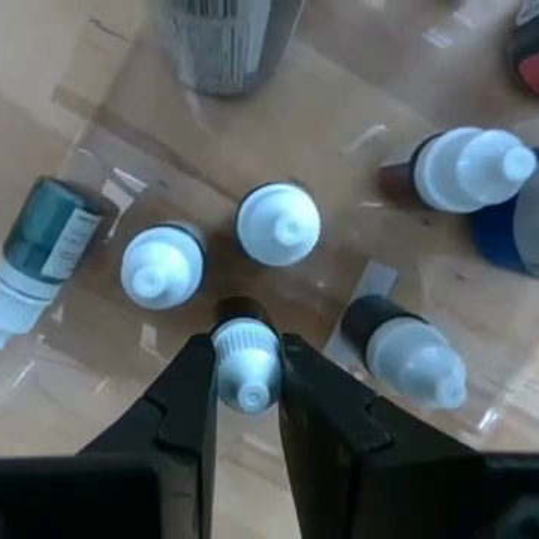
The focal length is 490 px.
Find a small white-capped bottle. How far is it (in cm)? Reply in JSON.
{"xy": [162, 261], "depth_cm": 9.7}
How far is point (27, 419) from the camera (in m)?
0.153
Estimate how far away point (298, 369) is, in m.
0.086
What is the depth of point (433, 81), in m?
0.134
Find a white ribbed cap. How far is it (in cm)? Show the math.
Pixel: (415, 361)
Edges: (371, 336), (465, 386)
Size in pixels = sqrt((465 - 371)^2 + (386 - 336)^2) = 106 px
Real size: about 2.3 cm
Distance from the camera = focal length * real size / size in pixels = 490 * 2.3 / 106 = 10.6 cm
